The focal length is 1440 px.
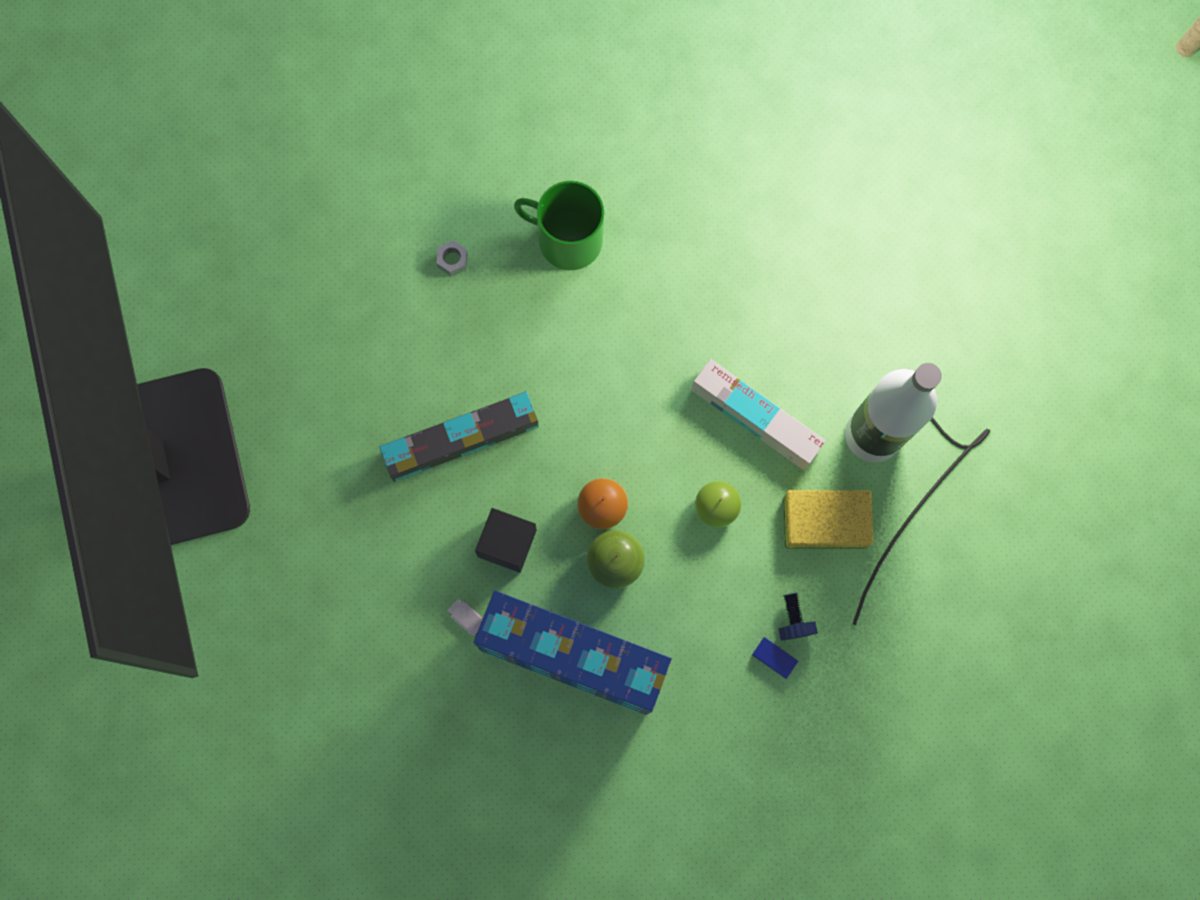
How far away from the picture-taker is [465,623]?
6.008ft

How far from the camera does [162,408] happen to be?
6.173 ft

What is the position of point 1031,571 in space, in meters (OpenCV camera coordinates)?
(0.560, 0.158, 1.868)

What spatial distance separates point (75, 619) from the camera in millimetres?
1833

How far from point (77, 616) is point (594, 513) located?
26.45 inches

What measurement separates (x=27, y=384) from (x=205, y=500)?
0.290m

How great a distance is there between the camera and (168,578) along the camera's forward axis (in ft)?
5.501

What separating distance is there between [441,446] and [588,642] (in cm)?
33.9

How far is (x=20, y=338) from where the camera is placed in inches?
75.11

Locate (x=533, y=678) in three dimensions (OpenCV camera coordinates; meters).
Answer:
(-0.084, 0.290, 1.828)

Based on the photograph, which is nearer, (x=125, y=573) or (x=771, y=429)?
(x=125, y=573)

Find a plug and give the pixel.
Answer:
[465,616]

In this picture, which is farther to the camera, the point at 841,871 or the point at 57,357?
the point at 841,871

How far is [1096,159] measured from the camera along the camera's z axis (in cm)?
198.9

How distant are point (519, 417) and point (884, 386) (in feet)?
1.535

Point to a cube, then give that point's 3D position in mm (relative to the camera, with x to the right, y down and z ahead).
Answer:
(506, 540), at (-117, 113, 1804)

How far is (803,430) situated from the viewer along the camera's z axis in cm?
185.3

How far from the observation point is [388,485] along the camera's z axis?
1.876 m
